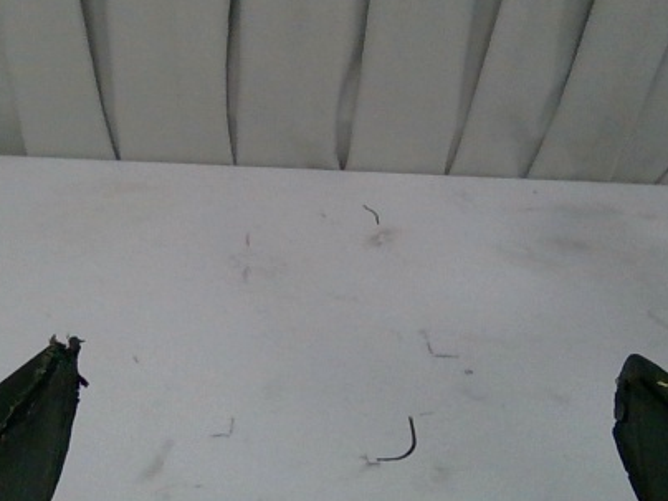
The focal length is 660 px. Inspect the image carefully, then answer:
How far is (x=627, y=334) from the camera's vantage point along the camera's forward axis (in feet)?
1.737

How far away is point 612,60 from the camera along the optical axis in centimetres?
61.4

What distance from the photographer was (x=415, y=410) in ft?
1.454

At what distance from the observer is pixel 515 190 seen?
2.306 feet

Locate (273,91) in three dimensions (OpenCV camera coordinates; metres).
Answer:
(-0.059, -0.155, 0.633)

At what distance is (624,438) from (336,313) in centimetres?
41.8

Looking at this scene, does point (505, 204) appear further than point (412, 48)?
Yes

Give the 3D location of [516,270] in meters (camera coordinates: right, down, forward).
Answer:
(0.157, 0.016, 0.586)

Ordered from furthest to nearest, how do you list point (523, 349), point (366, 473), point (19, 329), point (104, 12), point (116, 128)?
point (116, 128), point (104, 12), point (523, 349), point (19, 329), point (366, 473)

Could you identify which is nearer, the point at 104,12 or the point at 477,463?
the point at 477,463

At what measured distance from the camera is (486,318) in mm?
530

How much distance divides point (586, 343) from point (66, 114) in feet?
1.693

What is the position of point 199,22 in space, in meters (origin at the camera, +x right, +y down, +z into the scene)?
(-0.123, -0.208, 0.580)

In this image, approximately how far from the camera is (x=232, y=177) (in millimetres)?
677

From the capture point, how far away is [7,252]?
1.776 ft

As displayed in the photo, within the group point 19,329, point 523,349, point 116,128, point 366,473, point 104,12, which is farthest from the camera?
point 116,128

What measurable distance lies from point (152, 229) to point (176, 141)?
123mm

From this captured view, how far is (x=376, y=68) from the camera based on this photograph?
61.6cm

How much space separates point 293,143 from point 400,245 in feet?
0.544

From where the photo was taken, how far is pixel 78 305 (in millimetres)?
498

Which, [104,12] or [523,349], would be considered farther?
[104,12]

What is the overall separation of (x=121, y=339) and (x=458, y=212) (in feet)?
1.136

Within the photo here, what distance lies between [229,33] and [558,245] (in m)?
0.361
